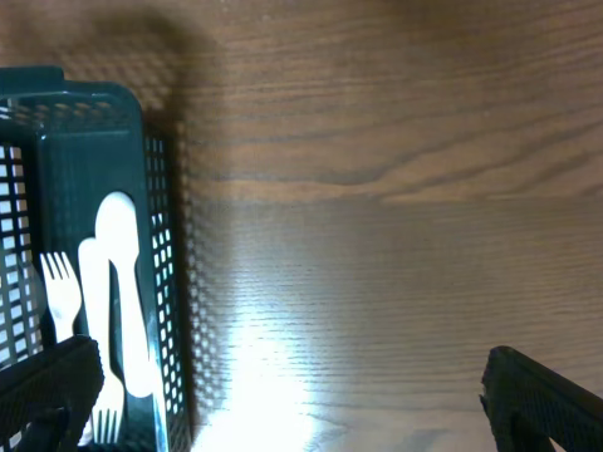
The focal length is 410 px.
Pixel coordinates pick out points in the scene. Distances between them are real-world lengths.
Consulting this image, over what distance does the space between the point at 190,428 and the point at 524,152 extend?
330 mm

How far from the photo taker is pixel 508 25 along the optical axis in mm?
283

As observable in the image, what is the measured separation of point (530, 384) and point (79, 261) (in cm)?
30.7

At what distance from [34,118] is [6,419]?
24.4 centimetres

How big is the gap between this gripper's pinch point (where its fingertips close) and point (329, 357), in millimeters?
234

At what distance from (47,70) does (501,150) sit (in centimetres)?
29.0

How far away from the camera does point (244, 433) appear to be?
32.8cm

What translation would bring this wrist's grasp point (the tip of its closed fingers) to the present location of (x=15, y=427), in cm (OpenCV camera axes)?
(-4.6, 0.0, -2.7)

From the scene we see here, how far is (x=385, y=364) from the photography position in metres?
0.32

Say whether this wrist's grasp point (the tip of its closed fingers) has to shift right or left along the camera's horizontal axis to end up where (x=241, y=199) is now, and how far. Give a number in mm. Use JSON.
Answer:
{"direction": "left", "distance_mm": 41}

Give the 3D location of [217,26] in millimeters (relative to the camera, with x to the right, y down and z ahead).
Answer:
(-60, -142, 287)

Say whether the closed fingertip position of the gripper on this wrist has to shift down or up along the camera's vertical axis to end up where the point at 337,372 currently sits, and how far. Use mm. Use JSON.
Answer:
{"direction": "down", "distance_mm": 80}

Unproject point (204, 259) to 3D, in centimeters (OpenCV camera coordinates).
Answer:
(-7.5, 2.5, 31.0)

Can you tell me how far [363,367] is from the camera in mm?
318

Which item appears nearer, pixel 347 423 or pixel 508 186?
pixel 508 186

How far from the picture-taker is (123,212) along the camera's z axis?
11.60 inches

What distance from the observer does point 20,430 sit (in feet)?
0.23

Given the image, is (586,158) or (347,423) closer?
(586,158)

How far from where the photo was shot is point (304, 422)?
1.067 feet

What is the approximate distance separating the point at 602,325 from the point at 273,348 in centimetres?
24.8

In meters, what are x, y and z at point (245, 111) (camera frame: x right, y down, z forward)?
(-0.041, -0.083, 0.294)

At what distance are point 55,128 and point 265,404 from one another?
26.1 cm

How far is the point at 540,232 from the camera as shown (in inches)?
11.86

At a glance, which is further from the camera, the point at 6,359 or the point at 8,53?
the point at 8,53

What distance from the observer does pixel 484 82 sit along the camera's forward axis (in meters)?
0.29
